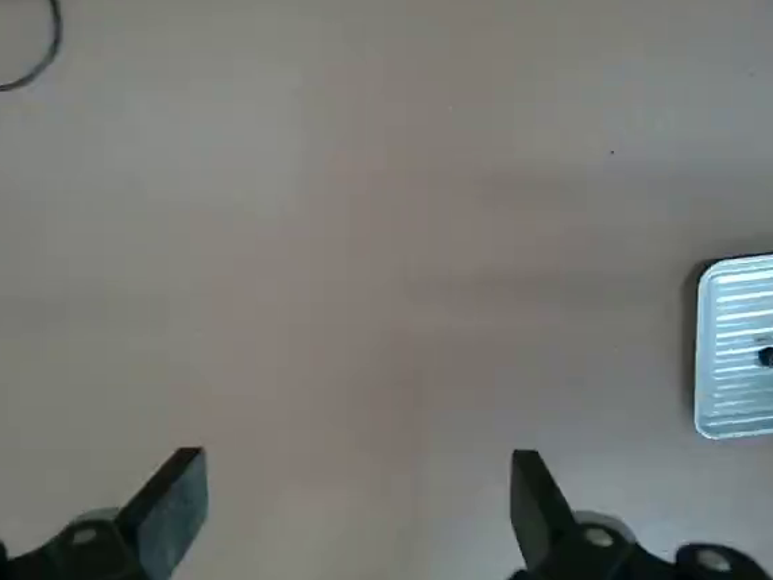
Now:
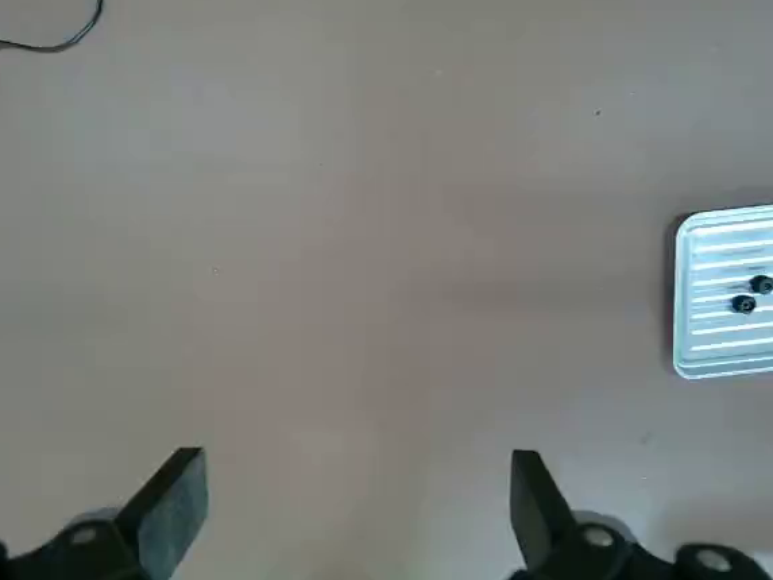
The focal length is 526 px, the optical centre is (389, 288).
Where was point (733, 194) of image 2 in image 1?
[761, 239]
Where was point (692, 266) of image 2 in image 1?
[716, 316]
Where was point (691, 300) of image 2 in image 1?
[714, 352]
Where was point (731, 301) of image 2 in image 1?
[758, 354]
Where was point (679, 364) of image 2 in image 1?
[700, 422]
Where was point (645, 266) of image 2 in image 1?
[664, 317]
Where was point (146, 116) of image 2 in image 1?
[113, 158]
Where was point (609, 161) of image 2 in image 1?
[624, 203]
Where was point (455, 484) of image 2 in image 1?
[456, 549]
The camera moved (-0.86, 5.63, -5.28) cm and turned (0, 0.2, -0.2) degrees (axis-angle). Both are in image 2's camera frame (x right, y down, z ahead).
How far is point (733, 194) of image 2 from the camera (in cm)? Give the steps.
Match in image 1: (761, 239)
Lens distortion: small
With the camera's turn undone = (761, 239) rotated by (0, -0.2, 0.2) degrees = (758, 240)
Shift in y = 240 - 194 = 46 px
Pixels from centre = 240 - 288 = -48 px
Depth = (focal length · move down - pixels from centre · move ahead) / shift = (526 · 5.63 - (-48) · (-5.28)) / 46 = (2961.38 - 253.44) / 46 = 2707.94 / 46 = 58.9 cm
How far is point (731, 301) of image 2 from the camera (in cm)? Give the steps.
Match in image 1: (758, 354)
Lens distortion: small
With the camera's turn undone = (758, 354) rotated by (0, -0.2, 0.2) degrees = (755, 355)
Shift in y = 355 - 301 = 54 px
Pixels from centre = 355 - 288 = 67 px
Depth = (focal length · move down - pixels from centre · move ahead) / shift = (526 · 5.63 - 67 · (-5.28)) / 54 = (2961.38 - (-353.76)) / 54 = 3315.14 / 54 = 61.4 cm
